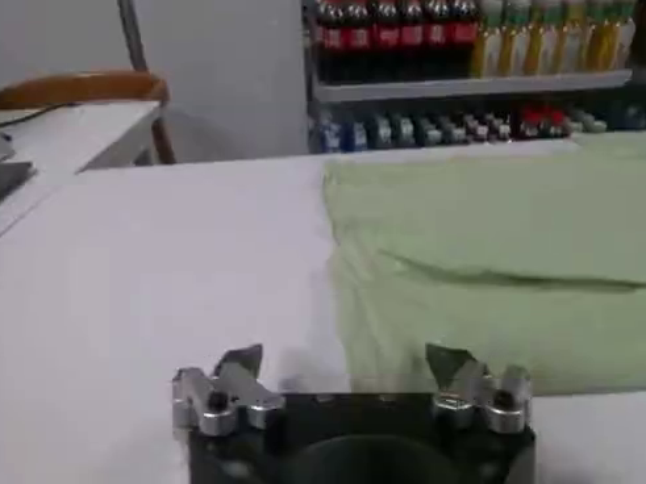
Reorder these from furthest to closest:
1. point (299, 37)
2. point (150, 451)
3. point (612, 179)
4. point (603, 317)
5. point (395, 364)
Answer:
point (299, 37) → point (612, 179) → point (603, 317) → point (395, 364) → point (150, 451)

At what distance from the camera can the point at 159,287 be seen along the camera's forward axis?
12.59 inches

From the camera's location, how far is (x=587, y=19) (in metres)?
1.179

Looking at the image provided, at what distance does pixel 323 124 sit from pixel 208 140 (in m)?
0.642

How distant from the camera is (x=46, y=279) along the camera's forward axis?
0.335m

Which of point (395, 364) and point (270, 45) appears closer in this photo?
point (395, 364)

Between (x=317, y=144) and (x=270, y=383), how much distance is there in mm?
1007

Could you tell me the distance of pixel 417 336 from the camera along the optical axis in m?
0.259

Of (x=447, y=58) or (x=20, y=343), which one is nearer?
(x=20, y=343)

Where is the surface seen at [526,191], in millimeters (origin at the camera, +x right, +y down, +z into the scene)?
(202, -50, 431)

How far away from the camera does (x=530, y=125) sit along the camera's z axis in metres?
1.292

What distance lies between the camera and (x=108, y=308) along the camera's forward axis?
30.1 cm

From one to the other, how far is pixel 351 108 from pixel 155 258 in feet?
3.973

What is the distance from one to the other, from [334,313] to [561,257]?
182 mm

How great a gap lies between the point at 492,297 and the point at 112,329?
0.253 meters

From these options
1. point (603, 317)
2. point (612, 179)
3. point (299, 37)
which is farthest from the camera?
point (299, 37)

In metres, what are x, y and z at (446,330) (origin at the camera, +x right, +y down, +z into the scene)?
(0.075, 0.054, 0.264)

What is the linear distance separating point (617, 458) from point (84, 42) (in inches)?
77.76

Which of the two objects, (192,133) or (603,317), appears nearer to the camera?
(603,317)

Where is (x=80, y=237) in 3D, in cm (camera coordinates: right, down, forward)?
(-22.0, -0.4, 39.2)

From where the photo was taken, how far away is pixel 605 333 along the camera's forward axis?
0.845ft

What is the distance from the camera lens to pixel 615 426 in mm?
204

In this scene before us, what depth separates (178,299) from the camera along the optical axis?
1.005ft
